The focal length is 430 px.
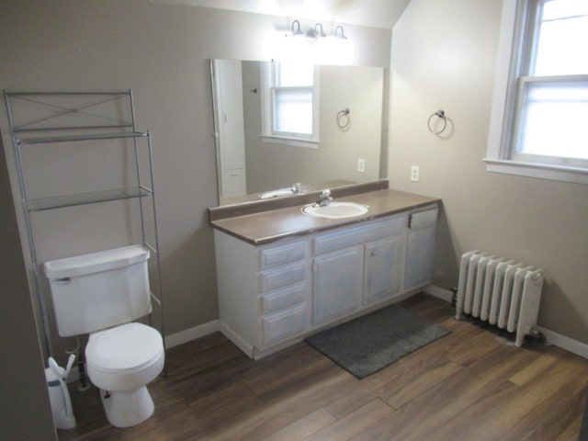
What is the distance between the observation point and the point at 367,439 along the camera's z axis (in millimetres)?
2021

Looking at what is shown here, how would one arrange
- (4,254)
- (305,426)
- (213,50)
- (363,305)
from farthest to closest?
(363,305) > (213,50) > (305,426) > (4,254)

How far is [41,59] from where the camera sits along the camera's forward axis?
204cm

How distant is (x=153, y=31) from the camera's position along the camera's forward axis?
7.61ft

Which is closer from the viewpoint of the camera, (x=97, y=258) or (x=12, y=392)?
(x=12, y=392)

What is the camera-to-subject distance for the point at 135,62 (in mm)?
2301

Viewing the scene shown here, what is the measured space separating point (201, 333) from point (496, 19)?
280 centimetres

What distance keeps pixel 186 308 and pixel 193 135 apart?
1108 millimetres

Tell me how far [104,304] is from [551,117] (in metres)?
2.83

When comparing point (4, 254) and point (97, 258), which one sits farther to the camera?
point (97, 258)

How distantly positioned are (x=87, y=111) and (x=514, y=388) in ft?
9.01

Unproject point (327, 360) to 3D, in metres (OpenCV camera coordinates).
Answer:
(0.21, 0.86, 2.63)

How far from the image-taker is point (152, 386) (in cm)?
241

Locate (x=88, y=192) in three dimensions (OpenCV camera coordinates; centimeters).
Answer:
(-110, -15, 229)

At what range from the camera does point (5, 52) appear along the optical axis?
6.40 feet

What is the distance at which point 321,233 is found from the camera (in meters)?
2.65

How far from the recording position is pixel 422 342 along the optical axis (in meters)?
2.81

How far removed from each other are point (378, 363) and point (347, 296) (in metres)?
0.50

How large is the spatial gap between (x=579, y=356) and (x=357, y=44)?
2.58 metres

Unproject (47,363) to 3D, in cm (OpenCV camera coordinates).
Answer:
(-132, 76, 228)

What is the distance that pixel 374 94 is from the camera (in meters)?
3.45

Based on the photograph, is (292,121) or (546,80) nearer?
(546,80)

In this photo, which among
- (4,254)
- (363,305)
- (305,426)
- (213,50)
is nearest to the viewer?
(4,254)
